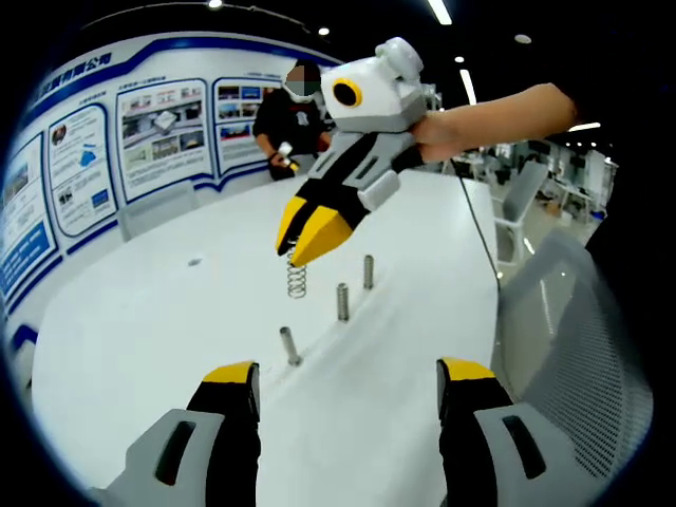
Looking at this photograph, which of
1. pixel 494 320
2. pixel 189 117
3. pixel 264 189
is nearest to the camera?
pixel 494 320

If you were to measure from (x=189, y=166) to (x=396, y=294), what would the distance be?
222.0cm

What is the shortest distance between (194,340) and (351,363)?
227 mm

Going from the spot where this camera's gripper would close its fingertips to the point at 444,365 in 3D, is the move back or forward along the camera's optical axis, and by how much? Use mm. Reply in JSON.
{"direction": "back", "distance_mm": 22}

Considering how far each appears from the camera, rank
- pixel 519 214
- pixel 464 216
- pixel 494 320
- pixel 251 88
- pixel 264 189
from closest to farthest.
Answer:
pixel 494 320, pixel 464 216, pixel 519 214, pixel 264 189, pixel 251 88

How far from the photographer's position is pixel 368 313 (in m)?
0.316

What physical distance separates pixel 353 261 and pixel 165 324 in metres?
0.374

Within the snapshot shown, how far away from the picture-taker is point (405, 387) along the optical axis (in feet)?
0.687

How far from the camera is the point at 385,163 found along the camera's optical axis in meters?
0.151

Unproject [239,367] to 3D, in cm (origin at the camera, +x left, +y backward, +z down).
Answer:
(5.1, -9.2, 5.3)

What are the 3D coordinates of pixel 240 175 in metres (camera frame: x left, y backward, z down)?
(1.140, -2.154, -0.908)

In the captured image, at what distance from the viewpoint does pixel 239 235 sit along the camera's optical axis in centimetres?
57.9

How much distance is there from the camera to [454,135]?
18.0cm

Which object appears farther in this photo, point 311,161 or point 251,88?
point 251,88

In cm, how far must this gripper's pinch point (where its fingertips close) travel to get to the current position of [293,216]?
11.7

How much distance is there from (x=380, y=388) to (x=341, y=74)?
294 mm

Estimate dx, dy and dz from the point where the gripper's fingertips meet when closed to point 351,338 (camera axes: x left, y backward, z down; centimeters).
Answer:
(-0.6, -16.0, 4.5)

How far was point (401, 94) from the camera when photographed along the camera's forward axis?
129mm

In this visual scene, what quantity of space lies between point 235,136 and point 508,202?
250.5 centimetres

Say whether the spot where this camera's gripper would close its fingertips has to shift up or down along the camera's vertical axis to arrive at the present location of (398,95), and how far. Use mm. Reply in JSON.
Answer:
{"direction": "up", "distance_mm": 177}

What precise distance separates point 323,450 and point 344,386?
0.259ft

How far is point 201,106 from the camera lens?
145.3 cm

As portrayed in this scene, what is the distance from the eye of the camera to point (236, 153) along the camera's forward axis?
6.593 feet

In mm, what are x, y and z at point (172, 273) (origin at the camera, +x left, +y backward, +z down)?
(403, -413, 34)

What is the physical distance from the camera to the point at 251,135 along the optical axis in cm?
208.0

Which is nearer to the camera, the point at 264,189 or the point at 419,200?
the point at 419,200

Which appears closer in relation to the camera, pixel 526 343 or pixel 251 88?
pixel 526 343
